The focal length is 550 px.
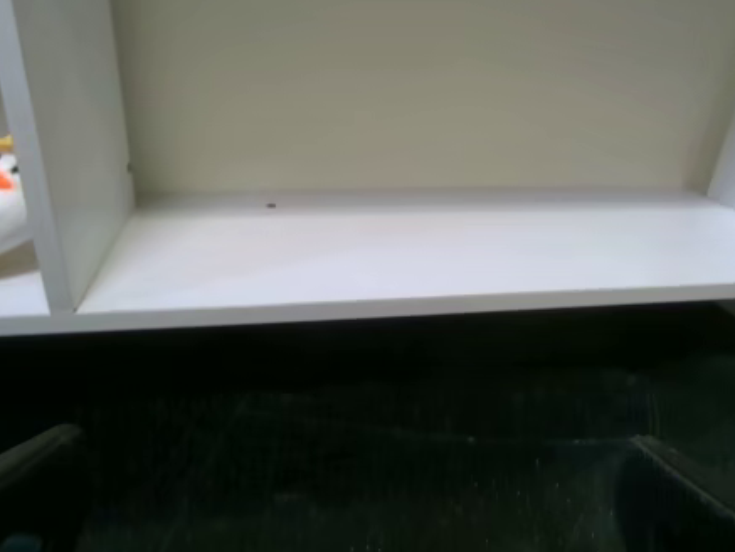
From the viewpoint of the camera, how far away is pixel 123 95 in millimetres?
426

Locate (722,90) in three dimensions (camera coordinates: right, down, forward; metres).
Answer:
(0.329, -0.172, 0.513)

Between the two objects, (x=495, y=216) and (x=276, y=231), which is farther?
(x=495, y=216)

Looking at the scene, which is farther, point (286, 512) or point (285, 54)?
point (285, 54)

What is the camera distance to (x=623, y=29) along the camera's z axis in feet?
1.549

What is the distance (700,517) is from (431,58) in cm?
43.5

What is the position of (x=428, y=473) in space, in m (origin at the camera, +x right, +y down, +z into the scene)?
(0.035, 0.114, 0.321)

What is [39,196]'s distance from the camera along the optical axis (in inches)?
10.26

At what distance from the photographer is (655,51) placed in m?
0.486

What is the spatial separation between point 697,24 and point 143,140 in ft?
1.588

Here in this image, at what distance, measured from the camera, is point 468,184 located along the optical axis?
1.712ft

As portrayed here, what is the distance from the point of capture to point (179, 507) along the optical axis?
0.291m

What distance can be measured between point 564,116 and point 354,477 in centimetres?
37.0

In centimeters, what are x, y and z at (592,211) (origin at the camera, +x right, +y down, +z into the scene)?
(19.7, -5.7, 48.5)

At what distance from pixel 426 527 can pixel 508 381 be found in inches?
5.68

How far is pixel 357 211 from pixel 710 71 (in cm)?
35.1

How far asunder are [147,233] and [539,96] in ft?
1.145

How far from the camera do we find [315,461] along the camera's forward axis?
324 millimetres

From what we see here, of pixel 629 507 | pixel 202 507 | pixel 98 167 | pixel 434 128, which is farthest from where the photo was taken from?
pixel 434 128

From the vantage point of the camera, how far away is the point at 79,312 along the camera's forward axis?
0.292 m

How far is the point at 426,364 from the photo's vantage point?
0.415 meters

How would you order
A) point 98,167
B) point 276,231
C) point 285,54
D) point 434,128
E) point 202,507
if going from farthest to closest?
point 434,128
point 285,54
point 276,231
point 98,167
point 202,507

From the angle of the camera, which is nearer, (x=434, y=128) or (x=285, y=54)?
(x=285, y=54)
